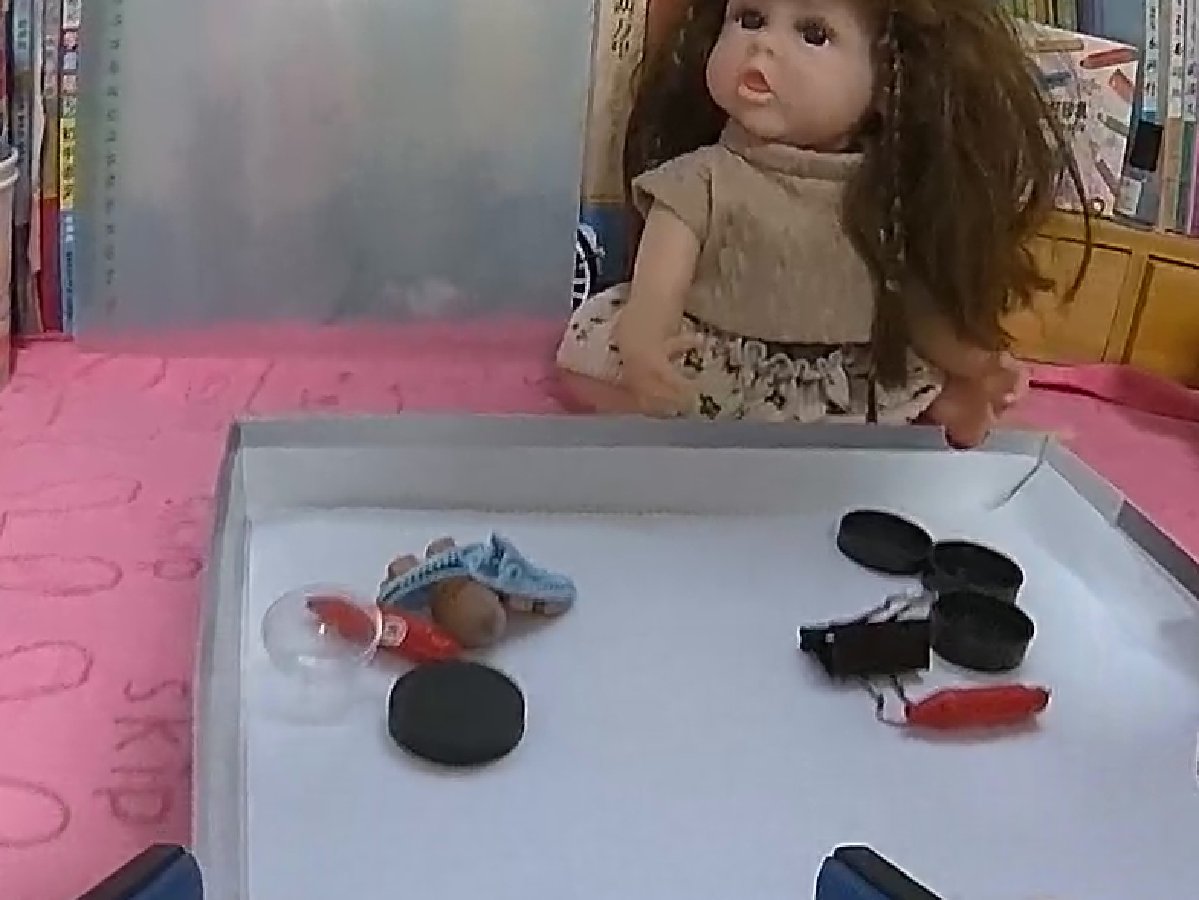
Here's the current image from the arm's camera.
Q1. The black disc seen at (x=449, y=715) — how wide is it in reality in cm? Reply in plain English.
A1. Maybe 3.3 centimetres.

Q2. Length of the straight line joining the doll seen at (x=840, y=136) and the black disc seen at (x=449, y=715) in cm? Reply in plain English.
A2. Around 28.4 centimetres, point to point.

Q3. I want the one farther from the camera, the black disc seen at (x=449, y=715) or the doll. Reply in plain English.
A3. the doll

